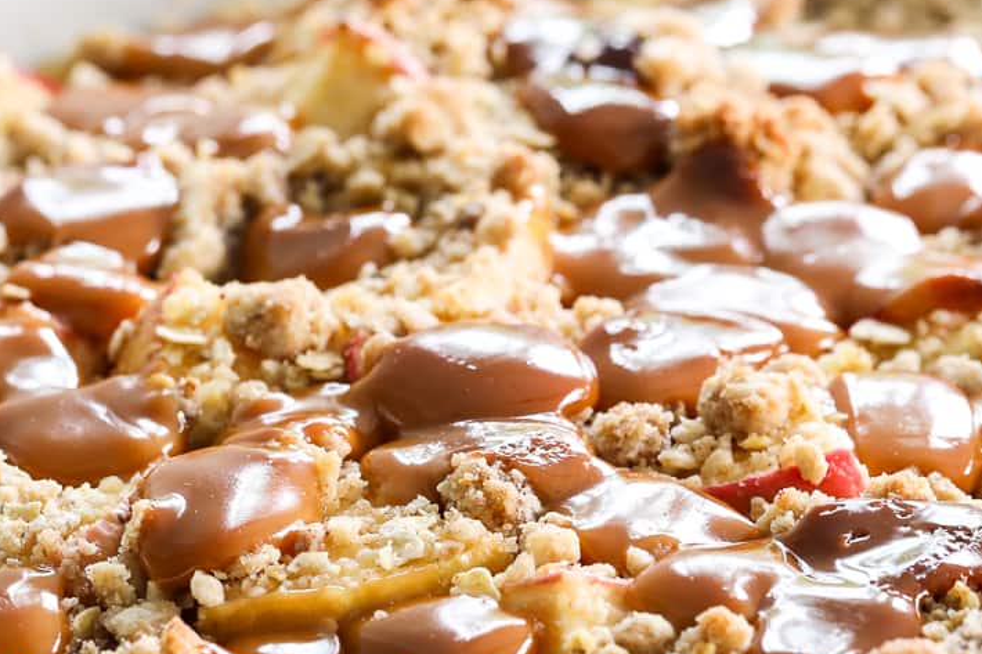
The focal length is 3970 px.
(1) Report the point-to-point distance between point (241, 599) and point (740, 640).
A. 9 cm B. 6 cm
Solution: B. 6 cm
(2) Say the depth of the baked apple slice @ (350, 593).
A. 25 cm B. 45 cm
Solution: B. 45 cm
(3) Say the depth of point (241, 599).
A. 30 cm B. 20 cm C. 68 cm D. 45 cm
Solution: D. 45 cm
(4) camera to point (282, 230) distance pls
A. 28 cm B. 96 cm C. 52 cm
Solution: C. 52 cm
